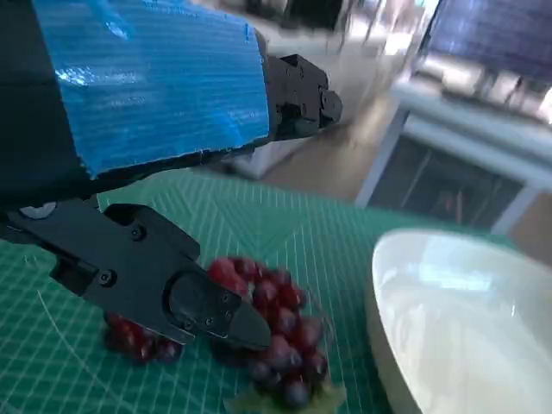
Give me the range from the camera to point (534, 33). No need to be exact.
That's 104 centimetres.

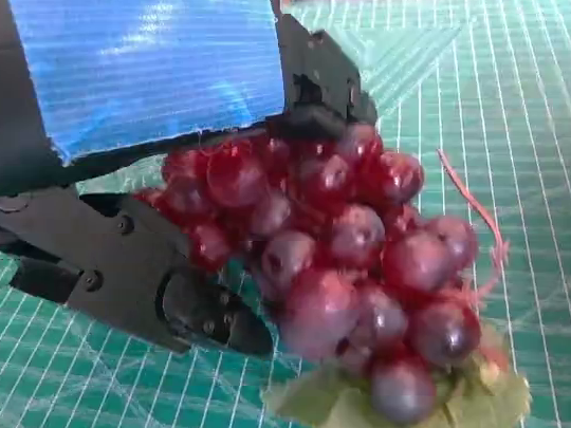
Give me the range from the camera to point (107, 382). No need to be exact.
That's 15 centimetres.

